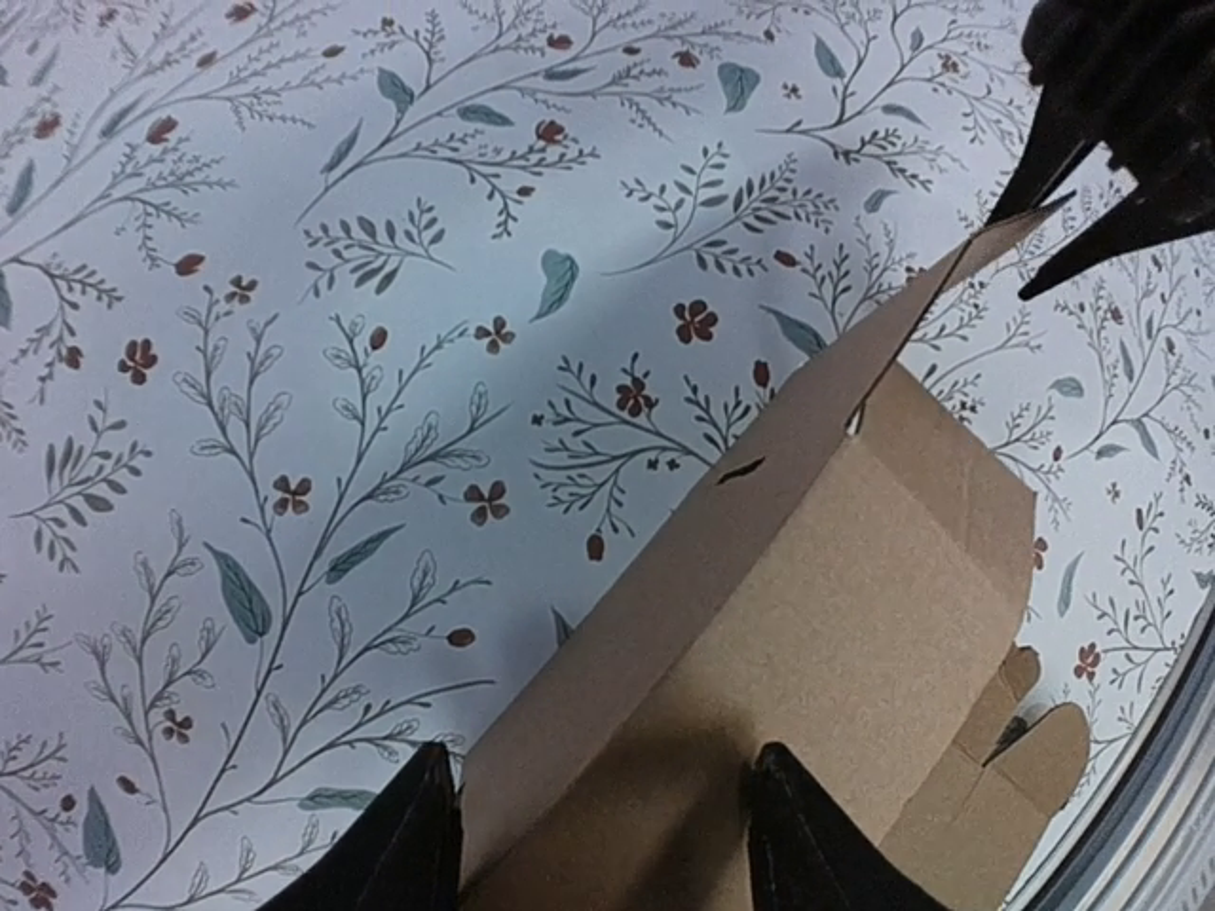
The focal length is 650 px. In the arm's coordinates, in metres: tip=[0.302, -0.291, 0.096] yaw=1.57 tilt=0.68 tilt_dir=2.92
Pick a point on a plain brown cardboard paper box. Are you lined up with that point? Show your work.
Plain brown cardboard paper box: at (828, 598)
Going straight down, the gripper lands at: (604, 780)
Gap right in the picture ≈ 0.038 m
Gap up in the picture ≈ 0.028 m
Picture right, in the arm's axes = (cos(yaw), sin(yaw)) = (cos(1.57), sin(1.57)) = (0.001, 1.000)
Picture up, in the arm's axes = (-sin(yaw), cos(yaw)) = (-1.000, 0.001)
Move = gap right * picture right + gap up * picture up = 0.038 * (0.001, 1.000) + 0.028 * (-1.000, 0.001) = (-0.028, 0.038) m
Goal = tip + move = (0.302, -0.291) + (-0.028, 0.038) = (0.274, -0.253) m
Distance to move = sqrt((-0.028)^2 + 0.038^2) = 0.047 m
Lined up (within 0.02 m)? 0.047 >= 0.02, so no
